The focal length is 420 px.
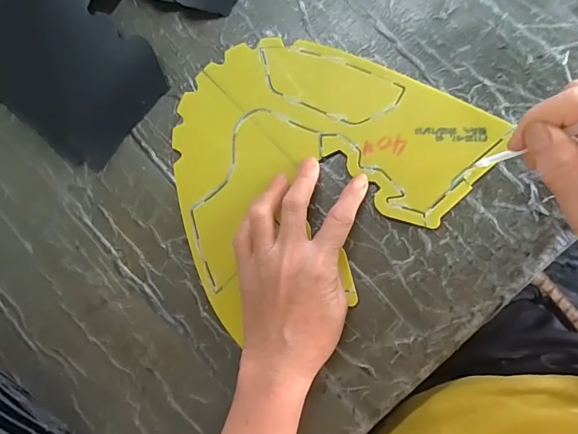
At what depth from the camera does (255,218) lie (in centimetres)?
29.5

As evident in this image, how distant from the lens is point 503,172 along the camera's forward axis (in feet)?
1.017

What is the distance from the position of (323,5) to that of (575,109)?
0.209m

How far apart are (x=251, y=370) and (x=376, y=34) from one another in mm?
270

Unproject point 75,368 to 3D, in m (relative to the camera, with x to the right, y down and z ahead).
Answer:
(-0.176, 0.125, 0.349)

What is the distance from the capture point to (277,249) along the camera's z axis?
11.42 inches

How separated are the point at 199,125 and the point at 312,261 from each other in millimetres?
152

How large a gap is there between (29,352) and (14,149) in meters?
0.174

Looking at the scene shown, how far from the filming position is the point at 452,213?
0.314 m

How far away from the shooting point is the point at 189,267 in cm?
34.2

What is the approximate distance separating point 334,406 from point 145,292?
0.174 metres

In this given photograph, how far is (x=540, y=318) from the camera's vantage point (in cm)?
37.3

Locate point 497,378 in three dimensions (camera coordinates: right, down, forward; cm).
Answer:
(17.0, 13.2, 34.4)

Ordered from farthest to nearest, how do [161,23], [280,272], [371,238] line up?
[161,23]
[371,238]
[280,272]

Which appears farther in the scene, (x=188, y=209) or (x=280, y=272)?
(x=188, y=209)

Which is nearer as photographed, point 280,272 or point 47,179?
point 280,272

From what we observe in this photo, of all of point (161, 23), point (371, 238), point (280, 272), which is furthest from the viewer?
point (161, 23)

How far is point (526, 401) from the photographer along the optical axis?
0.321 m

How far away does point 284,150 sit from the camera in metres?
0.336

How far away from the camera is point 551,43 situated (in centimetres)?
30.8

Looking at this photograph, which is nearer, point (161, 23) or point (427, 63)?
point (427, 63)

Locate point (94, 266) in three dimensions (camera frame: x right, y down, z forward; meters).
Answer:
(-0.163, 0.041, 0.356)

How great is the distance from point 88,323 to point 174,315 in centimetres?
7.5
